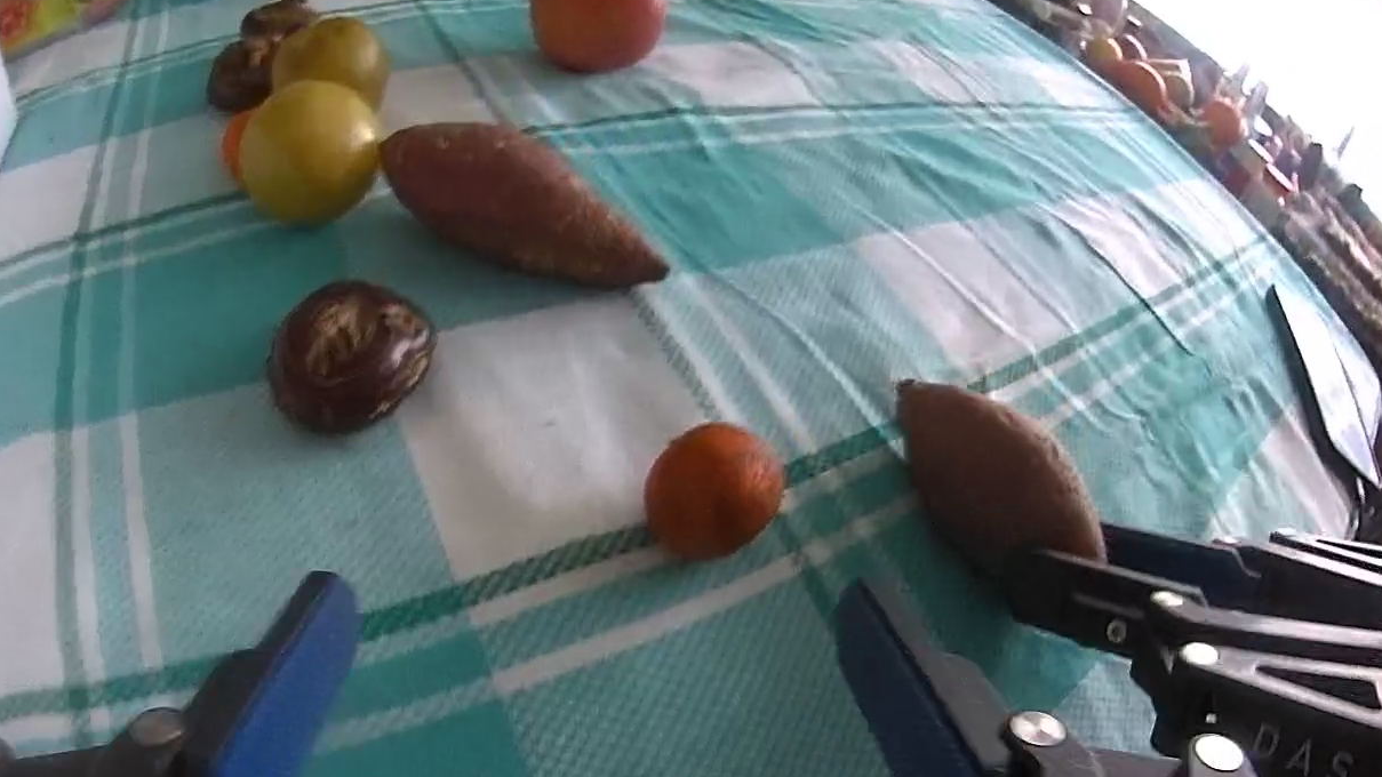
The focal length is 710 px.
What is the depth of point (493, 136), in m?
0.203
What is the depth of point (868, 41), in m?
0.414
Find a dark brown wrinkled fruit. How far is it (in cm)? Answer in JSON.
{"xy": [353, 354], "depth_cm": 17.1}
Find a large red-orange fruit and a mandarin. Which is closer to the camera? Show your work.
Large red-orange fruit: at (598, 5), depth ~ 28.5 cm
Mandarin: at (712, 490), depth ~ 14.9 cm
Depths: 14.9 < 28.5
Closer: mandarin
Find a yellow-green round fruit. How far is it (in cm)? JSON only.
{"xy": [310, 150], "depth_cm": 20.0}
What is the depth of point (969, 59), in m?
0.441
